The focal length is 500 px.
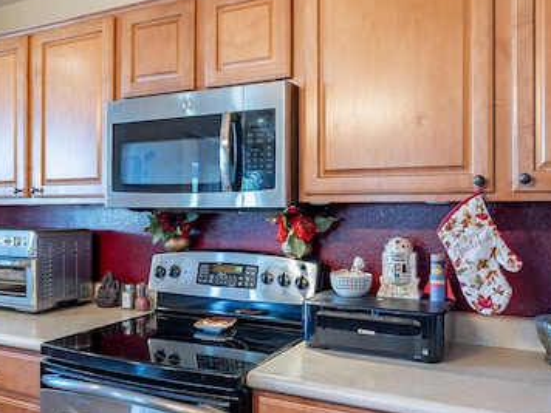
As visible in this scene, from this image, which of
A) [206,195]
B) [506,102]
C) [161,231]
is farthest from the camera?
[161,231]

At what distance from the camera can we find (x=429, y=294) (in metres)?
1.65

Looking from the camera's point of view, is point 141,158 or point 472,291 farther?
point 141,158

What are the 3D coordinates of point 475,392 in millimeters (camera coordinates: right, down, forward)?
(496, 459, 1229)

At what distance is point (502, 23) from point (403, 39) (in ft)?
0.88

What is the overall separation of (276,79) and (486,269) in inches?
35.4

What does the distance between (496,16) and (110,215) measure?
1.86 meters

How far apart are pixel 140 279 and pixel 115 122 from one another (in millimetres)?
798

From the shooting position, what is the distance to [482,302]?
4.88 feet

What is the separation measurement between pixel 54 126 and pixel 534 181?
72.9 inches

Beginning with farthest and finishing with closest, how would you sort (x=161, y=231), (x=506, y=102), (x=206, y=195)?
(x=161, y=231) > (x=206, y=195) > (x=506, y=102)

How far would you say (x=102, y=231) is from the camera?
2.46m

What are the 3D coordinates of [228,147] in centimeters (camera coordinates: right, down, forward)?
(-16, -20, 166)

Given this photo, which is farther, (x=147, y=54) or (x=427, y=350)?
(x=147, y=54)

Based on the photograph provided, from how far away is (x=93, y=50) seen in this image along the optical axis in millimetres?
2033

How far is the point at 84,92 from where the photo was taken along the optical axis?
2063 millimetres

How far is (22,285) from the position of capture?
2178 millimetres

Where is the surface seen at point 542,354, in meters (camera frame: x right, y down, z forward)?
(0.83, 0.46, 1.55)

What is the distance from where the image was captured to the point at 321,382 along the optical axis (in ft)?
4.25

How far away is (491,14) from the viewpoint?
1.38 m

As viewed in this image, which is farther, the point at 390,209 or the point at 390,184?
the point at 390,209

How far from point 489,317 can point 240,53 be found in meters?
1.23

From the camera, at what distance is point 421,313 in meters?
1.43
